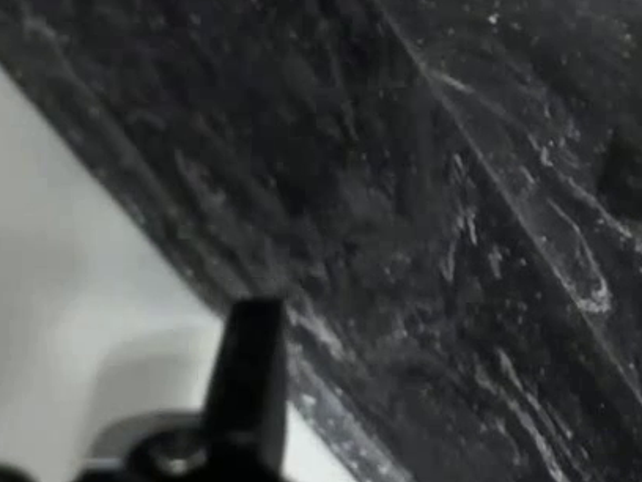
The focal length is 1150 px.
- If I'm looking through this camera, how far away is point (x=428, y=440)? Use a full sentence.
- Measured from the camera, point (x=428, y=440) is 232 mm away.
- If I'm looking through this camera, how far away is point (x=351, y=126)? Use a full sentence.
- Measured from the camera, point (x=351, y=126) is 246 mm away.
- If I'm looking through this camera, how far away is point (x=611, y=402)? Use a full sentence.
- Measured from the camera, point (x=611, y=402) is 313 mm away.
- If I'm looking through this camera, how far away is point (x=41, y=462)? Use a full sentence.
- Measured from the camera, point (x=41, y=462) is 178 mm away.
- If I'm looking through this camera, how far away is point (x=406, y=30)? Use a full sentence.
- Measured from the camera, point (x=406, y=30) is 278 mm away.
- If I'm looking through this camera, how far away is point (x=334, y=152)? Use a full sentence.
- Measured from the camera, point (x=334, y=152) is 236 mm away.
- Point (x=195, y=122): less than 300 mm from camera?
- Yes.
